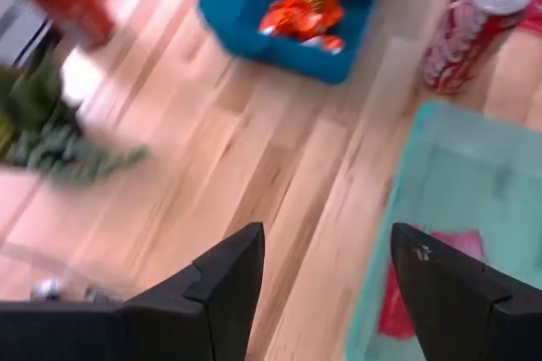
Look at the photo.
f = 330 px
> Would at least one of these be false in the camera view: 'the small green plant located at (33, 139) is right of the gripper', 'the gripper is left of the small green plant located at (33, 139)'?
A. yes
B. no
A
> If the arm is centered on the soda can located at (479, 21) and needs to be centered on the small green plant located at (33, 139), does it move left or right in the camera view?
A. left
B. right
A
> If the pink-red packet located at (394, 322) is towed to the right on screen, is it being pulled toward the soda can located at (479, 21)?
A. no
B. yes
B
